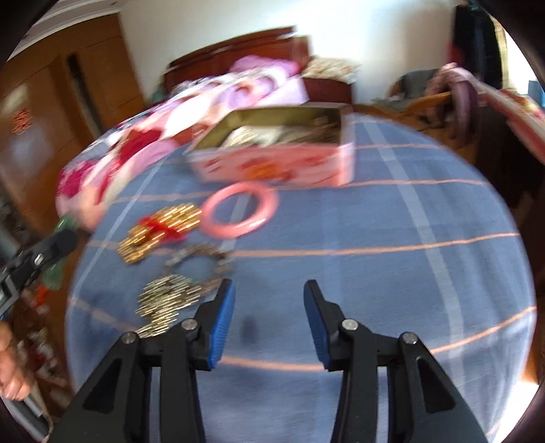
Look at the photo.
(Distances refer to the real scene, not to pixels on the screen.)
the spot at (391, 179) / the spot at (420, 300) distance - 146 mm
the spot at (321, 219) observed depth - 185 mm
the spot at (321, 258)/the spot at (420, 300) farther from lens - The spot at (321, 258)
